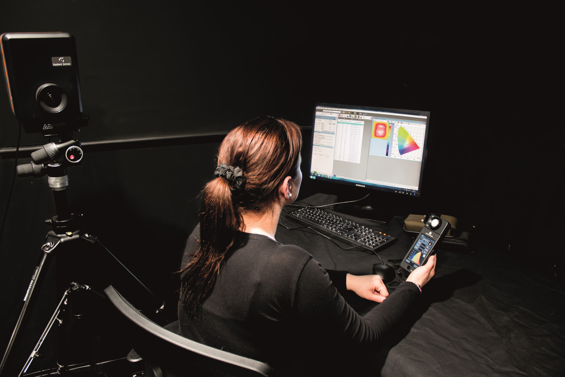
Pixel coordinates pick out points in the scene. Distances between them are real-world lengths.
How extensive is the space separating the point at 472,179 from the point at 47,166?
5.62 feet

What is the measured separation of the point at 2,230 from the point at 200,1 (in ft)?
4.39

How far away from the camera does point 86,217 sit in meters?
1.66

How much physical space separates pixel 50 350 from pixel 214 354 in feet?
5.30

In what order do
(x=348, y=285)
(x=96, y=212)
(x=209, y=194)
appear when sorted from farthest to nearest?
(x=96, y=212) → (x=348, y=285) → (x=209, y=194)

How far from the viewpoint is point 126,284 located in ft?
5.29

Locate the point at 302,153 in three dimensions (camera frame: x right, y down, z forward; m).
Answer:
(0.12, -0.21, 2.12)

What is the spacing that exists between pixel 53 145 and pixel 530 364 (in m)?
1.54

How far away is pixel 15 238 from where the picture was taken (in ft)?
5.06

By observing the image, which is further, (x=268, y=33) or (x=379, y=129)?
(x=268, y=33)

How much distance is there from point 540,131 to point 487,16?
55cm

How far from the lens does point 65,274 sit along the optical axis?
1.35 m

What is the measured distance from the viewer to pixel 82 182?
1619 millimetres

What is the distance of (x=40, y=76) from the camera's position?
1.17m

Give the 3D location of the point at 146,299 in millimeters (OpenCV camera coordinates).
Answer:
(-643, 522, 1658)

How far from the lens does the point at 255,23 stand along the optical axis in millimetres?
1820

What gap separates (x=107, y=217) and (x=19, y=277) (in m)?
0.44

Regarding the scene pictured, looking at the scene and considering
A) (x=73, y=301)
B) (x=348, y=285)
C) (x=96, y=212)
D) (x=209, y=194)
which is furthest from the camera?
(x=96, y=212)

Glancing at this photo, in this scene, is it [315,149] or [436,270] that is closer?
[436,270]

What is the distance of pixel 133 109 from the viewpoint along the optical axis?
1.66 m

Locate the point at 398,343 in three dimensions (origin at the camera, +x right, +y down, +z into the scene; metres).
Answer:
(0.30, 0.40, 0.92)

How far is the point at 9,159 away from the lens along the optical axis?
1.46 m
